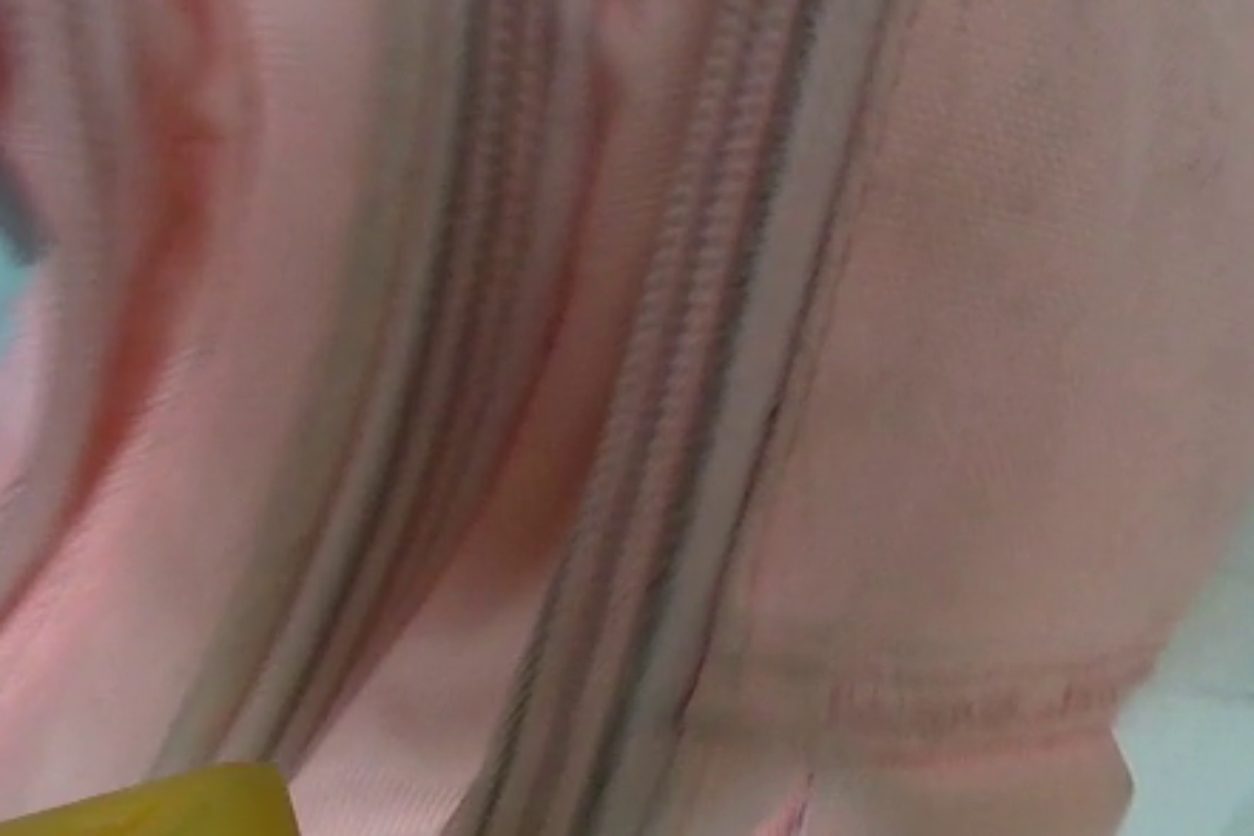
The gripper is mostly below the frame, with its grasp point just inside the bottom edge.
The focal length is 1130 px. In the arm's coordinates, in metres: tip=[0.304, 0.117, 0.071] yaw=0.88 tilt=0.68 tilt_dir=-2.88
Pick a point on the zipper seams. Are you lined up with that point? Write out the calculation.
Zipper seams: pixel (698, 359)
Spot straight below the gripper: (838, 784)
Error right in the picture: about -0.004 m
Error up in the picture: about 0.038 m
Picture right, in the arm's axes = (cos(yaw), sin(yaw)) = (cos(0.88), sin(0.88)) = (0.637, 0.771)
Picture up, in the arm's axes = (-sin(yaw), cos(yaw)) = (-0.771, 0.637)
Move = error right * picture right + error up * picture up = -0.004 * (0.637, 0.771) + 0.038 * (-0.771, 0.637) = (-0.032, 0.021) m
New position = tip + move = (0.304, 0.117) + (-0.032, 0.021) = (0.272, 0.138) m
Distance to move = sqrt((-0.032)^2 + 0.021^2) = 0.038 m
Lined up (within 0.02 m)? 0.038 >= 0.02, so no
